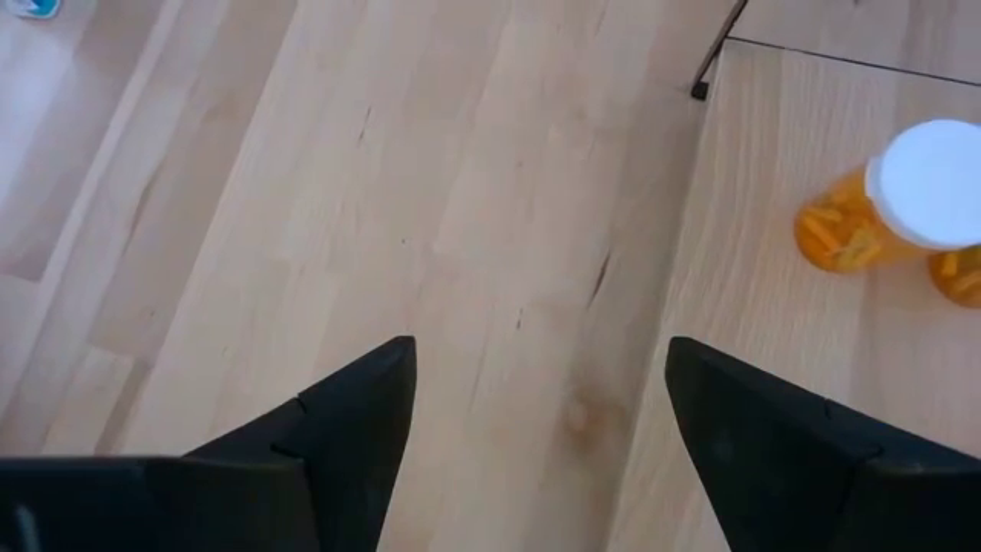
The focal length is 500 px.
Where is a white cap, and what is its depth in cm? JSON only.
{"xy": [925, 175], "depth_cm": 16.9}
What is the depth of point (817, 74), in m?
0.247
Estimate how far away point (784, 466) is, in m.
0.068
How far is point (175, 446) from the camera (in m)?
0.285
